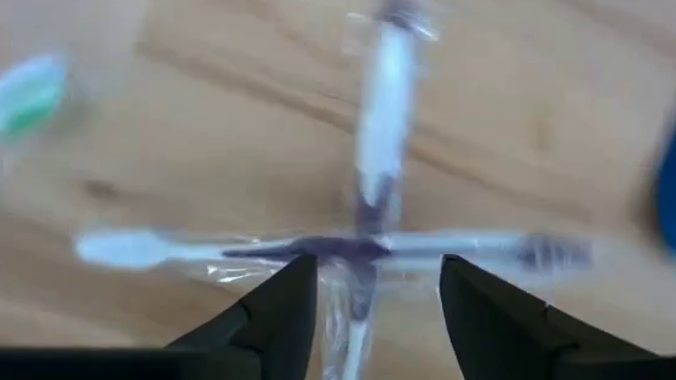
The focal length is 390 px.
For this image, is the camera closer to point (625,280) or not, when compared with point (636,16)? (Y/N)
N
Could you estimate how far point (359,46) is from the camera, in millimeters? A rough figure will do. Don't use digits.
one hundred thirty-eight millimetres
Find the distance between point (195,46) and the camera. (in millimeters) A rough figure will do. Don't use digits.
one hundred thirty-eight millimetres
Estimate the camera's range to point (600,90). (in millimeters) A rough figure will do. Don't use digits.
one hundred forty-one millimetres
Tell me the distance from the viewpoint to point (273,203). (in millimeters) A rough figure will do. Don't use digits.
one hundred fifty millimetres
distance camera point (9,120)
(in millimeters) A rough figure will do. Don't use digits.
one hundred forty-two millimetres
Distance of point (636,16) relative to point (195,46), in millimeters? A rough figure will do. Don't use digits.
one hundred fifty-four millimetres
